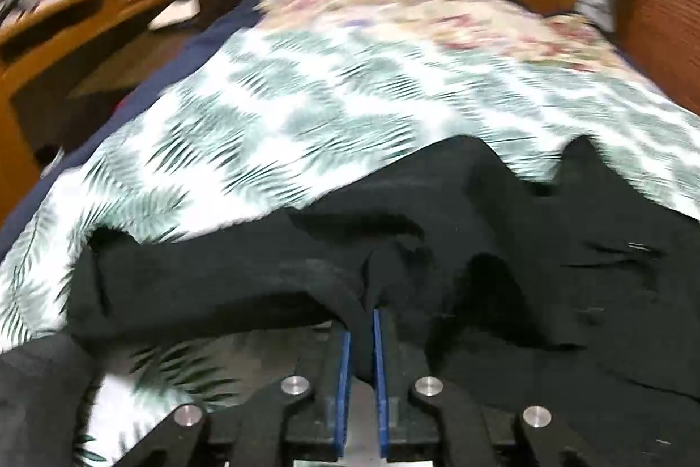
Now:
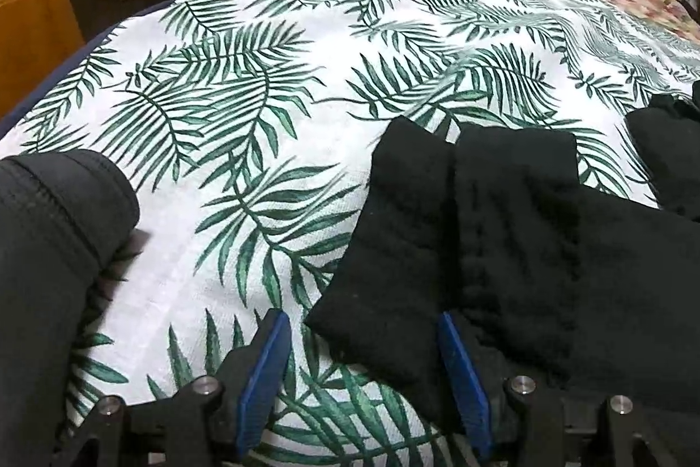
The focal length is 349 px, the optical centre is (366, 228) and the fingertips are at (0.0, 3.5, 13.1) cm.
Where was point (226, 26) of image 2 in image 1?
[133, 187]
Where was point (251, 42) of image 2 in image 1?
[150, 207]
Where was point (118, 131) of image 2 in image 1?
[70, 291]
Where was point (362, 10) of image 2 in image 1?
[239, 152]
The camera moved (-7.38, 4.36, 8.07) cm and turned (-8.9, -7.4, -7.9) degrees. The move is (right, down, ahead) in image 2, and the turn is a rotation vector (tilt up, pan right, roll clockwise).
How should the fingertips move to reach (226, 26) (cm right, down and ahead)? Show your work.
Match in image 1: (133, 187)
Lens distortion: too large to triangulate
Depth ≈ 23.3 cm
Right of the camera ≈ -11.5 cm
Down from the camera ≈ -16.5 cm
Offset = (right, down, depth) - fingertips = (-11.5, -16.5, 23.3) - (0.0, 3.5, 13.1) = (-11.5, -20.0, 10.2) cm
Between the fingers? no
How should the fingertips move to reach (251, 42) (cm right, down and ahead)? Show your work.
Match in image 1: (150, 207)
Lens distortion: too large to triangulate
Depth ≈ 21.6 cm
Right of the camera ≈ -8.3 cm
Down from the camera ≈ -13.4 cm
Offset = (right, down, depth) - fingertips = (-8.3, -13.4, 21.6) - (0.0, 3.5, 13.1) = (-8.3, -16.9, 8.5) cm
Between the fingers? no
